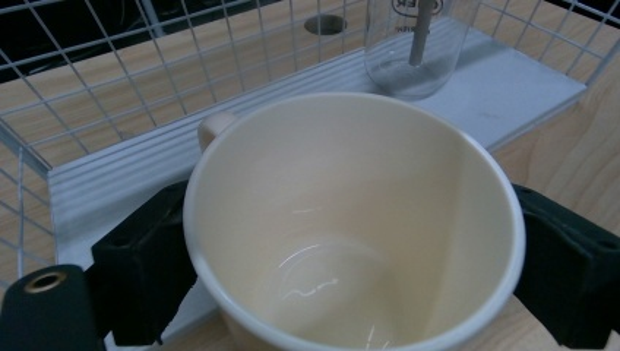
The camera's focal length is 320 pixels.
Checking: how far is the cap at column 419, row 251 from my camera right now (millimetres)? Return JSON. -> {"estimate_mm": null}
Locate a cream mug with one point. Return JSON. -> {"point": [351, 225]}
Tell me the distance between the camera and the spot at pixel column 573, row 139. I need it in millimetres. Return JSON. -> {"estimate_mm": 245}
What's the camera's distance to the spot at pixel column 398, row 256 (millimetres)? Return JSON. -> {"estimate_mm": 122}
